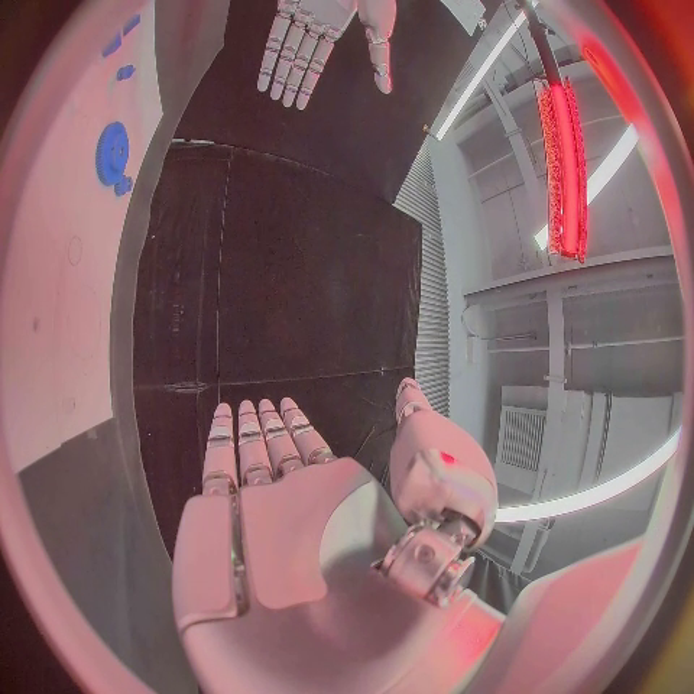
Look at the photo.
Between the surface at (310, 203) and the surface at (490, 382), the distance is 83 inches.
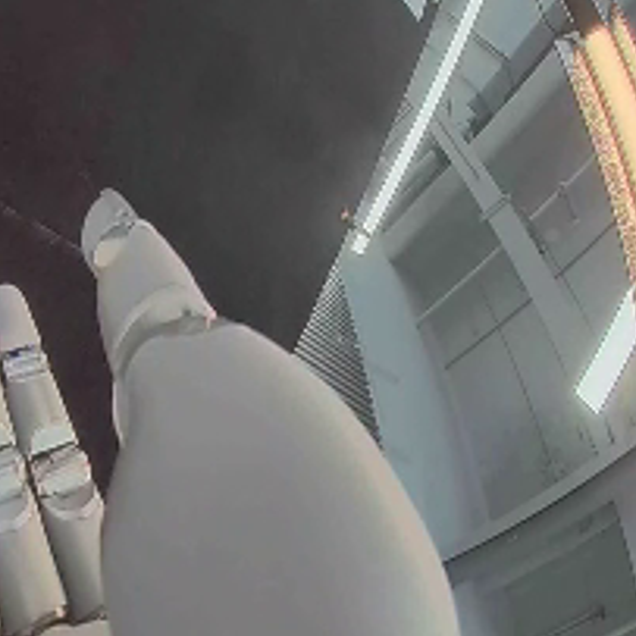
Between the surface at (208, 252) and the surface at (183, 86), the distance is 13 inches.
